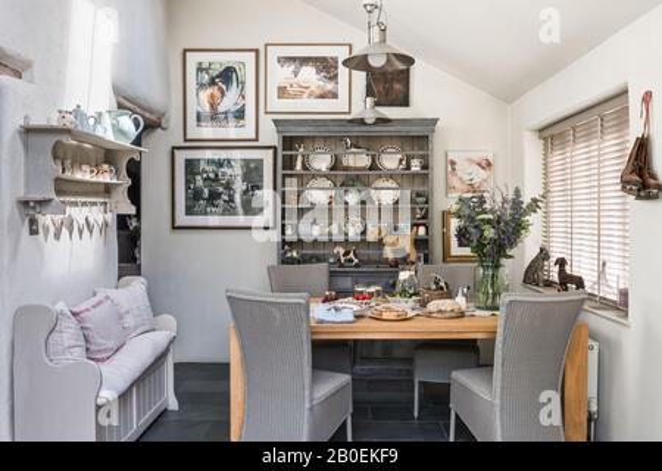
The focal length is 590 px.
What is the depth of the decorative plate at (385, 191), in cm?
494.1
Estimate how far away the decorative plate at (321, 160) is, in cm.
494.1
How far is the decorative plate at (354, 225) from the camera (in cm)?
493.4
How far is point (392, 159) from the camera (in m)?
4.918
